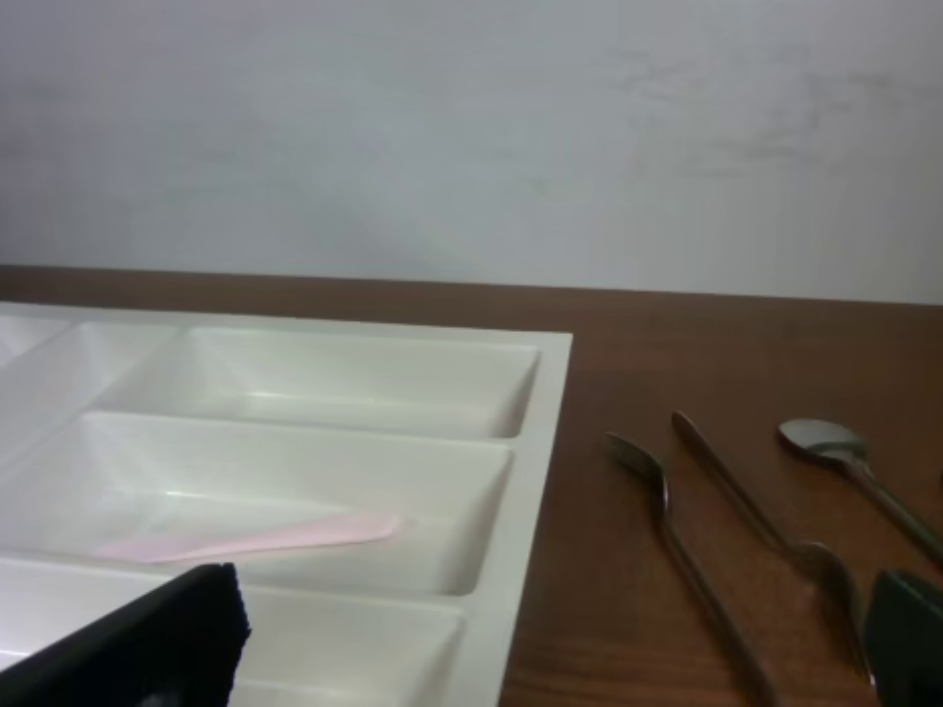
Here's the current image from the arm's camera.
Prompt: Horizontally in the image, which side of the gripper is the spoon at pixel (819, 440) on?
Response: right

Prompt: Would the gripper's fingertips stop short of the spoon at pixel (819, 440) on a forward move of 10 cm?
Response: yes

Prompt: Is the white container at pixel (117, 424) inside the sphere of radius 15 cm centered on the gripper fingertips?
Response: no

